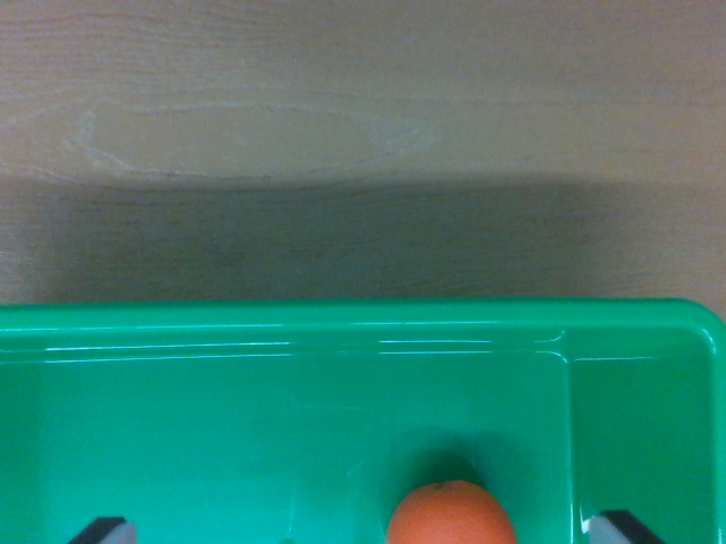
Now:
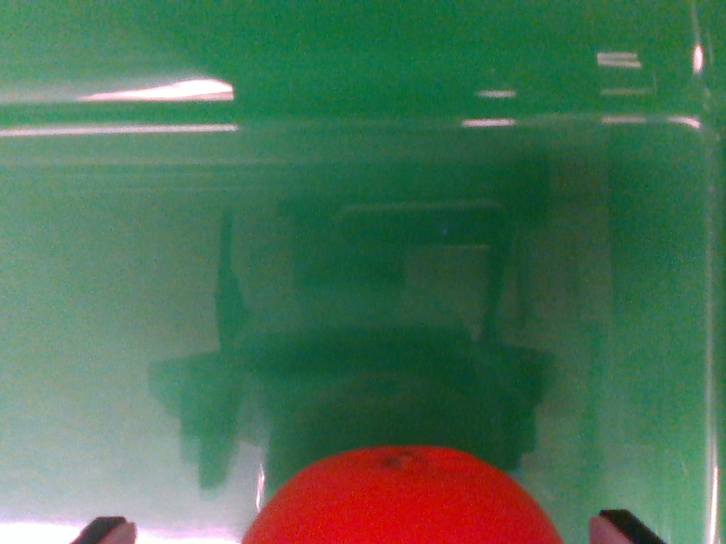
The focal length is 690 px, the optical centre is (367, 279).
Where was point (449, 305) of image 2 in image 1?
[464, 424]
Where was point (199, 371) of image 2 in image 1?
[362, 450]
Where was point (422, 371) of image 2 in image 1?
[453, 451]
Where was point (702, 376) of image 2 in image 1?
[567, 455]
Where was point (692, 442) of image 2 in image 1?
[564, 482]
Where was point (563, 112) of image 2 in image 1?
[509, 348]
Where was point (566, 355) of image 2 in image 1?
[512, 445]
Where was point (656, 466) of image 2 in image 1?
[549, 492]
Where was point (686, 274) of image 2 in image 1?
[559, 413]
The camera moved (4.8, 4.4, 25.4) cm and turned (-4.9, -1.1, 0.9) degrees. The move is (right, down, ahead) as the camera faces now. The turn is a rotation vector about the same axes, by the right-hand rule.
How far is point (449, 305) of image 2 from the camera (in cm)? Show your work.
In image 1: (464, 424)
Lens distortion: small
Corrected for the turn = (464, 424) rotated by (4.9, 1.1, -0.9) degrees = (478, 362)
Disparity in y = 362 - 305 = 57 px
Pixels from centre = 362 - 279 = 83 px
Depth = (focal length × move down - pixels from centre × move ahead) / disparity = (690 × 4.4 - 83 × 25.4) / 57 = (3036 - 2108.2) / 57 = 927.8 / 57 = 16.3 cm
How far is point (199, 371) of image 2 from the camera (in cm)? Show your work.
In image 1: (362, 450)
Lens distortion: small
Corrected for the turn = (362, 450) rotated by (4.9, 1.1, -0.9) degrees = (377, 388)
Disparity in x = 377 - 199 = 178 px
Pixels from centre = 377 - 367 = 10 px
Depth = (focal length × move right - pixels from centre × move ahead) / disparity = (690 × 4.8 - 10 × 25.4) / 178 = (3312 - 254) / 178 = 3058 / 178 = 17.2 cm
